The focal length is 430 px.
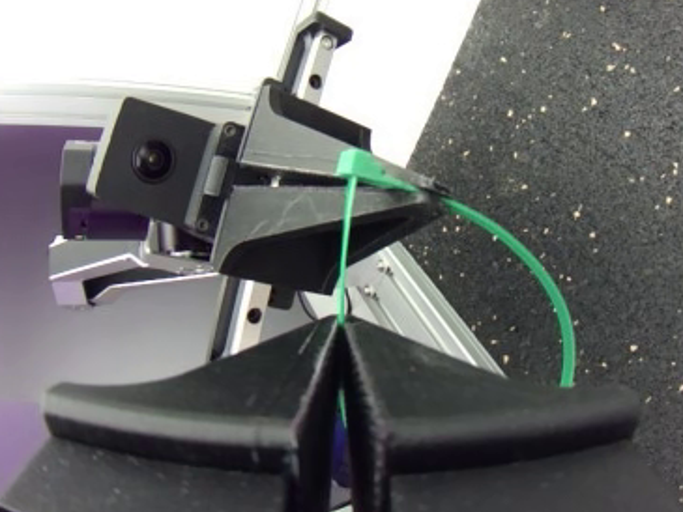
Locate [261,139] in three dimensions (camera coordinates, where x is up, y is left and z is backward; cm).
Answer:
(3.9, 2.7, -13.8)

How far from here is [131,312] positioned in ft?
4.476

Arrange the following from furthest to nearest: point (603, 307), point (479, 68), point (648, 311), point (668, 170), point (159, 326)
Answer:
point (159, 326)
point (479, 68)
point (603, 307)
point (648, 311)
point (668, 170)

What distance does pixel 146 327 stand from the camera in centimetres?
136.8

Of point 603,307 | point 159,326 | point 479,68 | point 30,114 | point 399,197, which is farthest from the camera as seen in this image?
point 159,326

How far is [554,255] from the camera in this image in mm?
322

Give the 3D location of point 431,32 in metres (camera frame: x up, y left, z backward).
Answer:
(0.256, -0.104, -0.434)

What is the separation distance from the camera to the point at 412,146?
1.566ft

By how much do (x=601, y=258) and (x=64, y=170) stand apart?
360mm

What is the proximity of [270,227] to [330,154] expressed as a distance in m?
0.029

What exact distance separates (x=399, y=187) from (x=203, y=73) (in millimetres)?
696

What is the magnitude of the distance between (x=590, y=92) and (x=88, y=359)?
58.22 inches

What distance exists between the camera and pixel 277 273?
15.4 centimetres

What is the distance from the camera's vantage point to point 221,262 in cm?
13.9

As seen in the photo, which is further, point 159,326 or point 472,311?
point 159,326

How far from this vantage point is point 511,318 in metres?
0.362

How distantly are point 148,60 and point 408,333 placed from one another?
0.591 metres

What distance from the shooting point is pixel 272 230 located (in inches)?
4.92

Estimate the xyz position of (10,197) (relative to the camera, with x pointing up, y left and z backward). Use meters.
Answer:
(0.187, 1.266, -1.253)

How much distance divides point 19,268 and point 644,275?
1.648 metres

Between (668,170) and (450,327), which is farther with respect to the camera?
(450,327)

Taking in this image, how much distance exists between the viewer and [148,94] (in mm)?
621

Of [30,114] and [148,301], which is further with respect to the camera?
[148,301]
